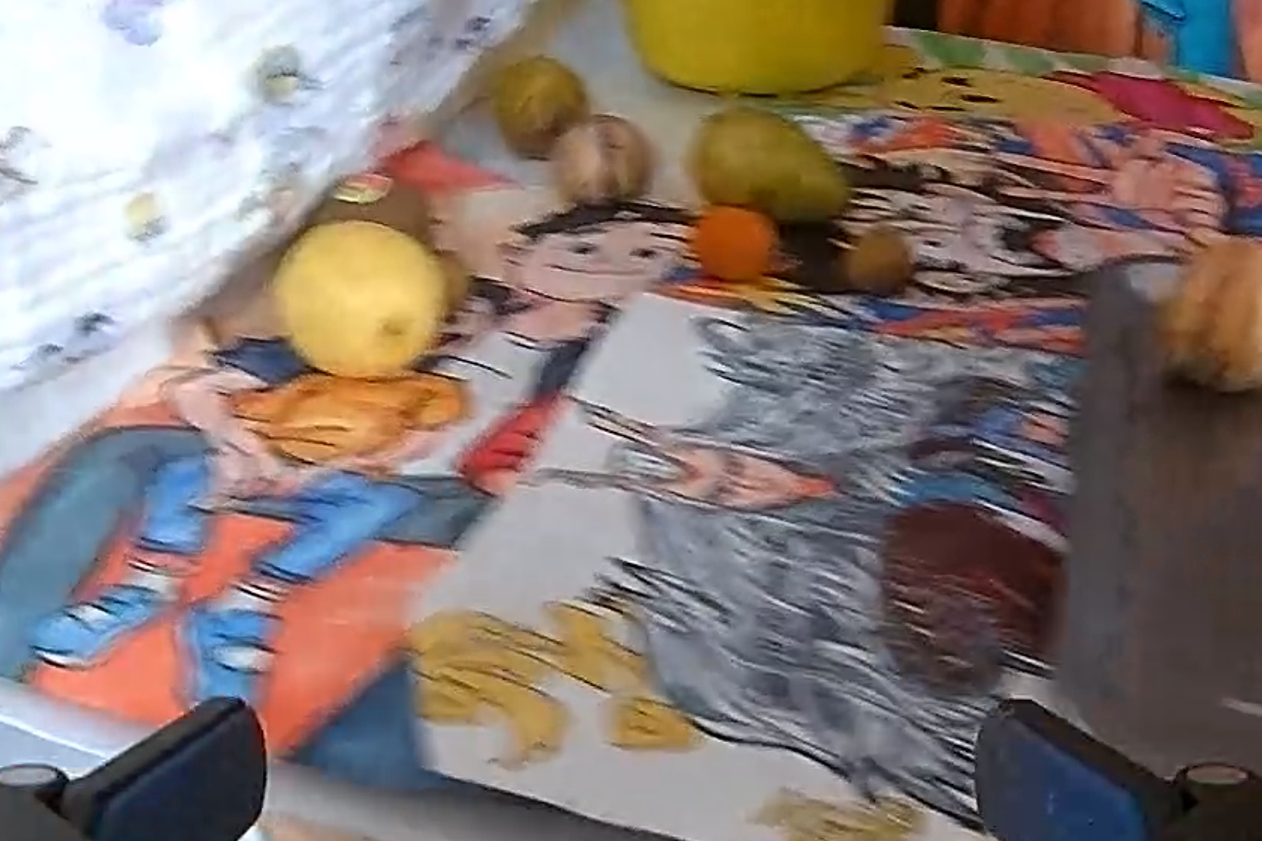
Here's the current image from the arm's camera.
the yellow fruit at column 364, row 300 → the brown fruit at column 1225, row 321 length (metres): 0.29
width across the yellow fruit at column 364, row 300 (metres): 0.06
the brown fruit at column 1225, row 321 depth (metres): 0.34
